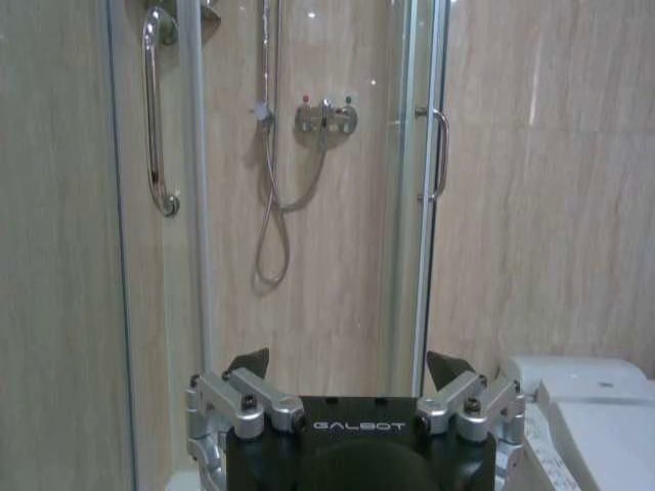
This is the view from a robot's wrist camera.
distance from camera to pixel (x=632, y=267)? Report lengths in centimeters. 119.5 cm.
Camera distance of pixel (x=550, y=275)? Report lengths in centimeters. 119.3 cm.
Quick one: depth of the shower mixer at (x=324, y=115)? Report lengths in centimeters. 110.0 cm.
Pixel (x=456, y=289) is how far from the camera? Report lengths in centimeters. 119.4 cm.
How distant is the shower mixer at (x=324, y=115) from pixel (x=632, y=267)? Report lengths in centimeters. 116.9 cm.
